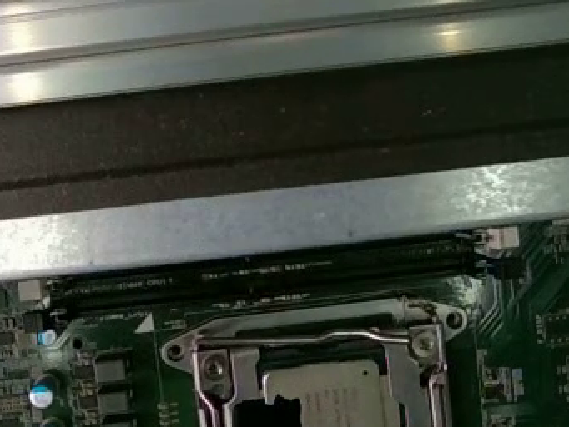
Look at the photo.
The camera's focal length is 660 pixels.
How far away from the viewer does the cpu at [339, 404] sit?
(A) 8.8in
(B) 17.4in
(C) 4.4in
A
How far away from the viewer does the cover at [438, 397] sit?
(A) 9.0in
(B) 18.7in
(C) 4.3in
A
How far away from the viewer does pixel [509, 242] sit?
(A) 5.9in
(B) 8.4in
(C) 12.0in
B
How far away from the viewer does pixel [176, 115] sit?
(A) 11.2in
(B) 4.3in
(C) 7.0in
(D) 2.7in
D
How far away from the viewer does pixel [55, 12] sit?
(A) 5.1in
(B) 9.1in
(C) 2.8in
B
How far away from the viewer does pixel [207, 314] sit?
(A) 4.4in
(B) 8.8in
B
